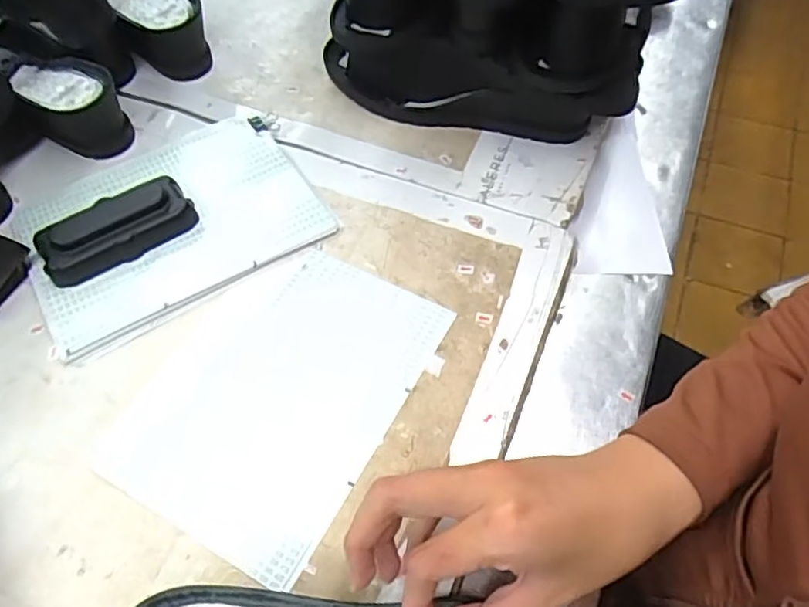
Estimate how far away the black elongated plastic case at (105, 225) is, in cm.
44.6
